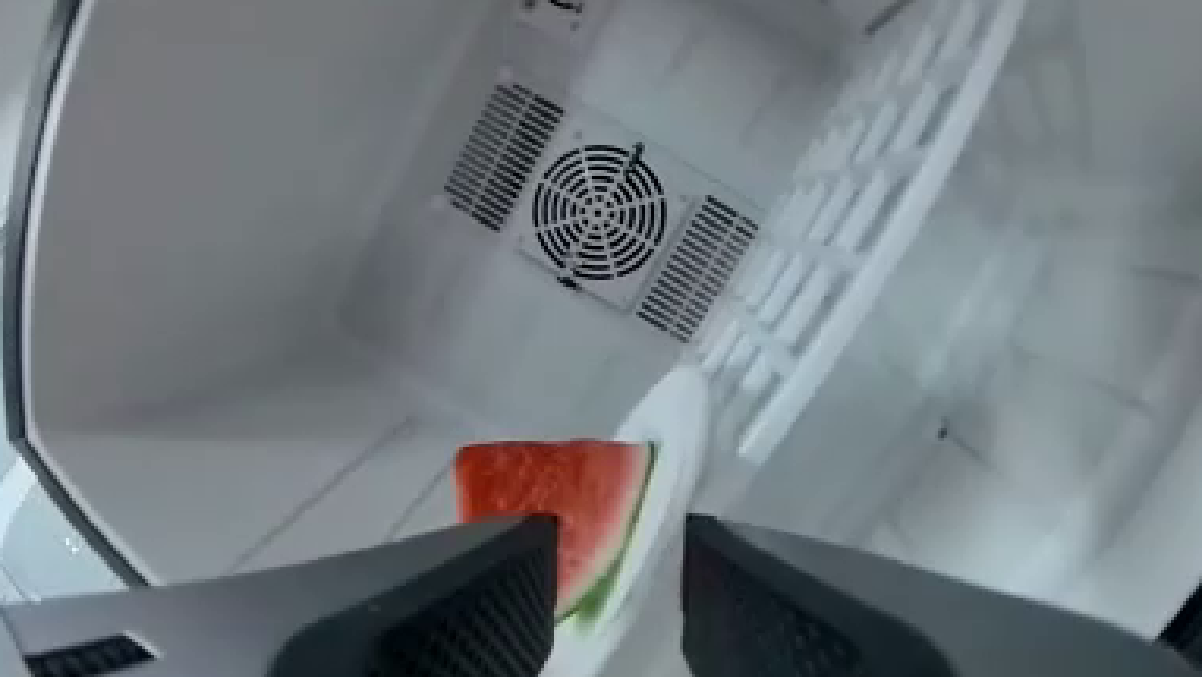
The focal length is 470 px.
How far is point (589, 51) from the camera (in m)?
0.275
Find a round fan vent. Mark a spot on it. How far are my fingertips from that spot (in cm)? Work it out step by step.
Where the fingertips would meet: at (590, 519), depth ≈ 10.7 cm
Round fan vent: at (602, 209), depth ≈ 28.8 cm
Ahead = object depth − fingertip depth = 28.8 − 10.7 = 18.1 cm
Right of the fingertips ≈ -0.3 cm
Down from the fingertips ≈ -10.6 cm
Distance = √(ahead² + right² + down²) = √(18.1² + (-0.3)² + (-10.6)²) = 21.0 cm
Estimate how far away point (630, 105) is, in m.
0.280
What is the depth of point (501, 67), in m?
0.281
